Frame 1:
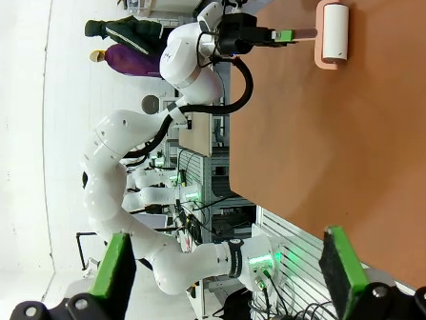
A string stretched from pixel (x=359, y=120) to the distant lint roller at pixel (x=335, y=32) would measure 0.17 m.
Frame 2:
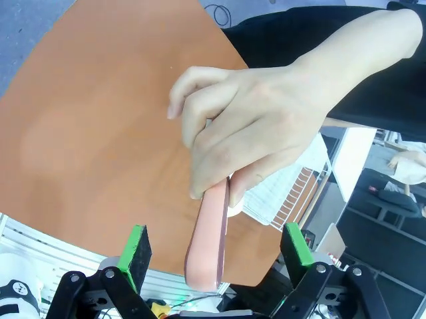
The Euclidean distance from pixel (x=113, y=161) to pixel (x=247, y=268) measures 0.74 m.
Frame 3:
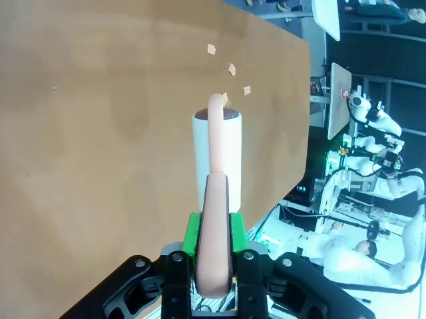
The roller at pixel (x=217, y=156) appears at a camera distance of 0.17 m.
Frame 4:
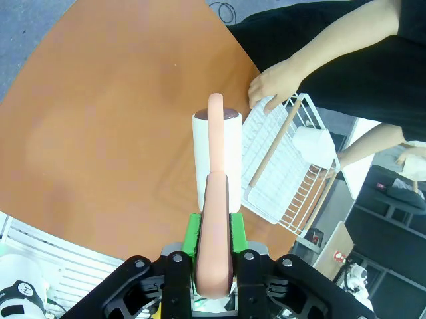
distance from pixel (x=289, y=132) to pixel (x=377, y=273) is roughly 4.28 m
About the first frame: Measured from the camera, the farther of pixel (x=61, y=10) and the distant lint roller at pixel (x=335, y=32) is pixel (x=61, y=10).
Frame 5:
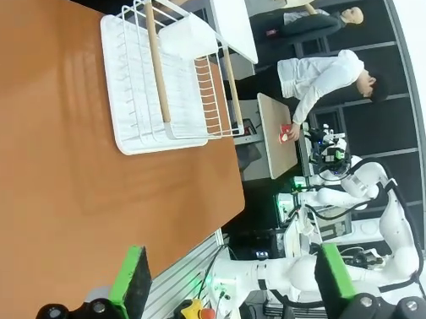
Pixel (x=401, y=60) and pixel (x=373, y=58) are 0.44 m apart.
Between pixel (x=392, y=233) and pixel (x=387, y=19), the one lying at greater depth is pixel (x=387, y=19).
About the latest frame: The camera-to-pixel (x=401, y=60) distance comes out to 3.82 m.
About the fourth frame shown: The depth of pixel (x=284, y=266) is 0.10 m.
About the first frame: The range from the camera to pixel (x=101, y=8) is 3.64 m.
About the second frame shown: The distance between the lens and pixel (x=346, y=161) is 1.20 m.
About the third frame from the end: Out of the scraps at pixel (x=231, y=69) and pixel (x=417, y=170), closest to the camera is the scraps at pixel (x=231, y=69).
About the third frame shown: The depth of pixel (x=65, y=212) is 0.27 m.
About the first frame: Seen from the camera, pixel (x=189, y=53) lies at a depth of 0.76 m.
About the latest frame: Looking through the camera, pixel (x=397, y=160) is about 4.10 m away.
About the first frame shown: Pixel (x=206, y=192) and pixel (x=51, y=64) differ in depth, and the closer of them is pixel (x=206, y=192).
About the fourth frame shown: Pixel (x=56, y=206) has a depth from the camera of 0.40 m.
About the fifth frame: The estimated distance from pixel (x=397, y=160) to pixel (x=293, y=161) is 2.53 m.
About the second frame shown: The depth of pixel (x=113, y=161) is 0.46 m.
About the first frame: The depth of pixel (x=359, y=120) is 0.59 m.
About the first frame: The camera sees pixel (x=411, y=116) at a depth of 0.46 m.
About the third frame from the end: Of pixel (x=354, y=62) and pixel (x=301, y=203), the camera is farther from pixel (x=354, y=62).
